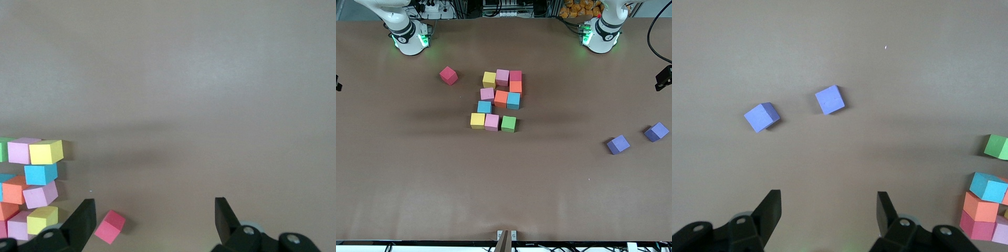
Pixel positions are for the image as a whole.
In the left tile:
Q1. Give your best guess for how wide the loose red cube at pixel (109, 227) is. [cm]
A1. About 6.5 centimeters.

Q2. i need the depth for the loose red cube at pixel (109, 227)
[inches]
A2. It's 23.8 inches away.

